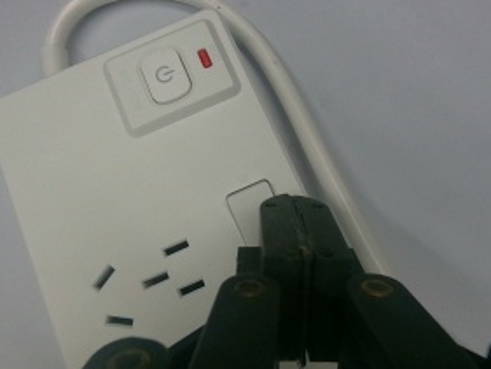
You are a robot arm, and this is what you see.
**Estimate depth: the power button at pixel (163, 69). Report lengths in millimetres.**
From the viewpoint of this photo, the power button at pixel (163, 69) is 120 millimetres away.

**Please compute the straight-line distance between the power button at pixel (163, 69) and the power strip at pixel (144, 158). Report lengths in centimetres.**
The power strip at pixel (144, 158) lies at a distance from the power button at pixel (163, 69) of about 2.9 centimetres.

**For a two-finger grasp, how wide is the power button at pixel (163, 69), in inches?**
Measured across, the power button at pixel (163, 69) comes to 0.5 inches.

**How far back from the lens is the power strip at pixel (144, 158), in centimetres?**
The power strip at pixel (144, 158) sits 11.8 centimetres from the camera.

